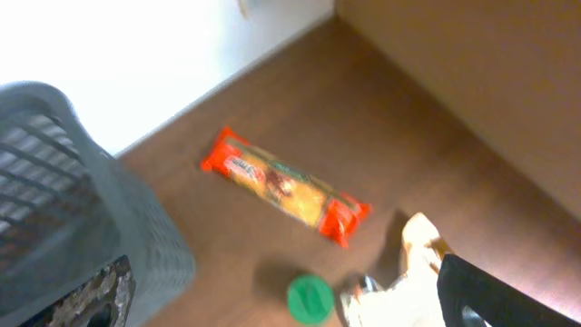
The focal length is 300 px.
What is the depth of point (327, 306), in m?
0.404
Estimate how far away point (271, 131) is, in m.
0.603
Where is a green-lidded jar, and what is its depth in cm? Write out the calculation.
Position in the image: (310, 292)
Opposite edges: (287, 300), (333, 300)
Size in pixels = 333 − 287 = 46 px
True size ≈ 6.4 cm
Distance from the camera = focal length × true size ÷ size in pixels = 300 × 6.4 ÷ 46 = 41.7 cm
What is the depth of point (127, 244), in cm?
26.3
